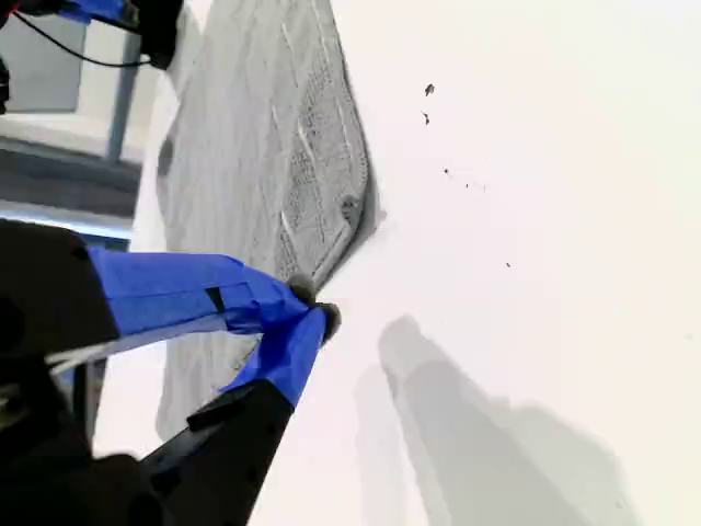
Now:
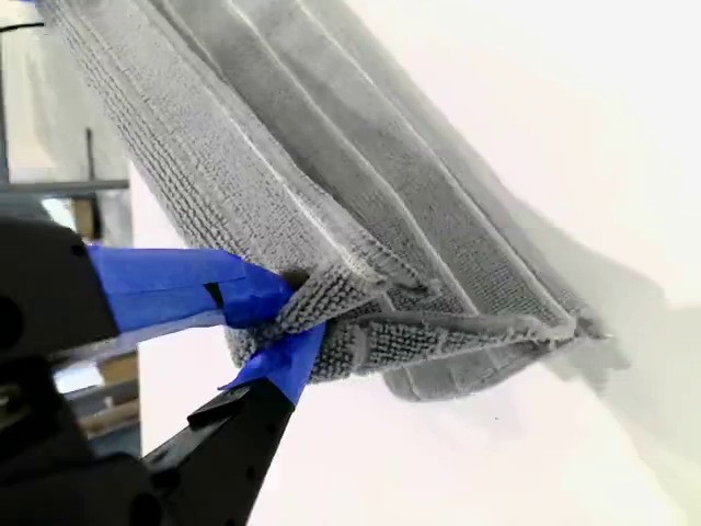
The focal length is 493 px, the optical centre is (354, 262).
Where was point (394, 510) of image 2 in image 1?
out of view
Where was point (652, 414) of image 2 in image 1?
[290, 486]
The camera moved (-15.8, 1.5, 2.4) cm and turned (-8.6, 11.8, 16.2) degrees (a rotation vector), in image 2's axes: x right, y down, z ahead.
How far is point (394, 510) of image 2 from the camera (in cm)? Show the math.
Same point in image 1: out of view, so can't triangulate
Depth ≈ 31.0 cm
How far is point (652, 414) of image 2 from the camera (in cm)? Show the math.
Same point in image 1: (290, 486)
Lens distortion: small
With the camera's turn undone = (290, 486) rotated by (8.6, -11.8, -16.2) degrees = (245, 431)
Parallax in x = 245 - 652 = -407 px
Pixels from centre = 245 - 354 = -109 px
Depth = (focal length × move right - pixels from centre × move ahead) / parallax = (493 × (-15.8) - (-109) × 2.4) / (-407) = (-7789.4 - (-261.6)) / (-407) = -7527.8 / (-407) = 18.5 cm
